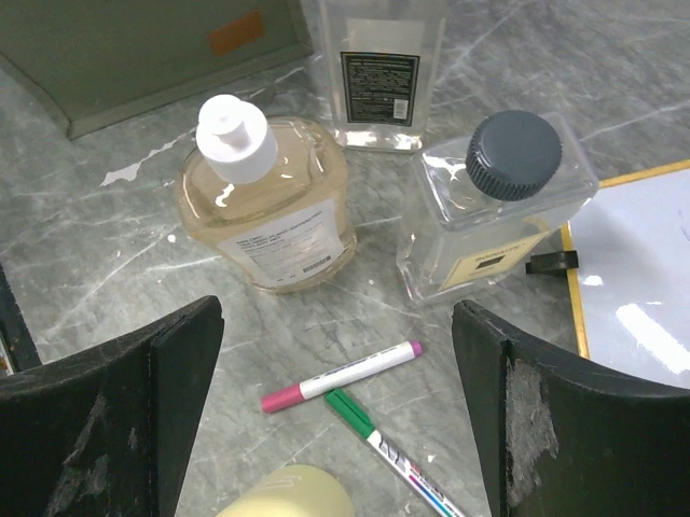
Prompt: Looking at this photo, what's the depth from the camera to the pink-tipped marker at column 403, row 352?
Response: 309 millimetres

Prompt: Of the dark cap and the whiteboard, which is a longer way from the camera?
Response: the whiteboard

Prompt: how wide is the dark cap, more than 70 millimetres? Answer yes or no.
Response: no

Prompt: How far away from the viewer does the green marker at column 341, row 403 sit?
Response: 299 millimetres

